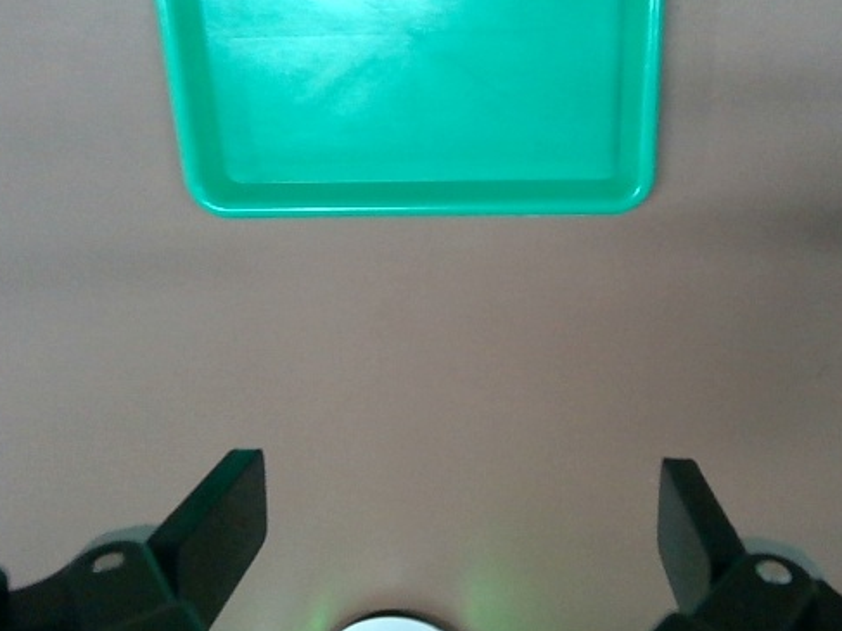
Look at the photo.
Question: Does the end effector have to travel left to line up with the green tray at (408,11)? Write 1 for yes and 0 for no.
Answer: 1

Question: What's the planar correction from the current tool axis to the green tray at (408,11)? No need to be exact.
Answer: It's 2 in left and 8 in up.

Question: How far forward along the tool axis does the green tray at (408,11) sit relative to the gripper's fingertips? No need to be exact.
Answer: 13 in in the pointing direction.

